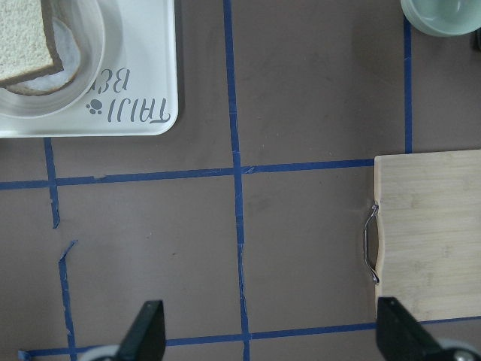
Hey, is the bread seen at x=28, y=56 within 20 centimetres of your fingertips right now?
[A] Yes
[B] No
Answer: B
